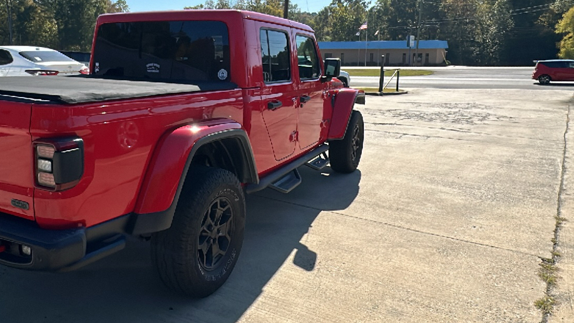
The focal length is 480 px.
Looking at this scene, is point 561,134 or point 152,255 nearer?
point 152,255

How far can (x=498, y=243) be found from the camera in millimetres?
4448

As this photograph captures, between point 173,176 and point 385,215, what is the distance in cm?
286

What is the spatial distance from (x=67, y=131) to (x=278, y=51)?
2662mm

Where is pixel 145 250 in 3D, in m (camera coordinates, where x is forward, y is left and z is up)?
(3.80, 1.15, -0.72)

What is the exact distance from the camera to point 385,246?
4.20 meters

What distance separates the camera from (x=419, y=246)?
426 centimetres

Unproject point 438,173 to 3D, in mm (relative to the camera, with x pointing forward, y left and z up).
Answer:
(6759, -1949, -138)

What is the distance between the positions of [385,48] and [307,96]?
73.7 metres

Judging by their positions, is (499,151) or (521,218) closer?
(521,218)

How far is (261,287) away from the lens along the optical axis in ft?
11.0

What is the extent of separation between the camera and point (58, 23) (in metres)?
57.1

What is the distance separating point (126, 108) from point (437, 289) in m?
2.45

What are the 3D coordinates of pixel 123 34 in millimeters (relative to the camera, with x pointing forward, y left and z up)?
(3985, 1445, 1116)

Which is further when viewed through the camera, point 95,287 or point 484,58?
point 484,58

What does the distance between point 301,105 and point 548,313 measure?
2.49m

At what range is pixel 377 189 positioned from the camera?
5.87 m

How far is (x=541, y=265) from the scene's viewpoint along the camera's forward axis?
13.3 feet

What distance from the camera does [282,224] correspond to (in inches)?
180

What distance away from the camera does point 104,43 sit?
4.10 metres

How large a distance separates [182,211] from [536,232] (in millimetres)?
3455

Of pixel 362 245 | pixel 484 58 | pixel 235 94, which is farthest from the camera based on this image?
pixel 484 58

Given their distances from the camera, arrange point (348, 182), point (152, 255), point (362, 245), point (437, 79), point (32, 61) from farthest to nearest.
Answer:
point (437, 79)
point (32, 61)
point (348, 182)
point (362, 245)
point (152, 255)
